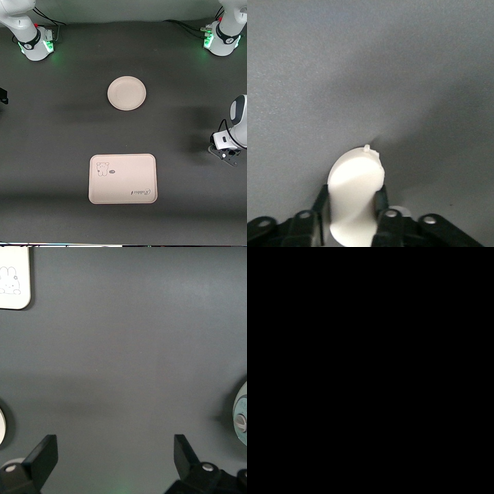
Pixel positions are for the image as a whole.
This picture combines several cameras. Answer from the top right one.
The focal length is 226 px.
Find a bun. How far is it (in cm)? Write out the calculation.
Position in the image: (354, 177)
Endpoints: (346, 246), (360, 147)
Size in the image = √((360 - 346)² + (246 - 147)²) = 100 px
Physical size ≈ 7.0 cm
Depth = focal length · physical size / size in the image = 226 · 7.0 / 100 = 15.8 cm
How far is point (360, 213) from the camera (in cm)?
15.1
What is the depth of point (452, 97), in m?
0.17
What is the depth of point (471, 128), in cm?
17.8
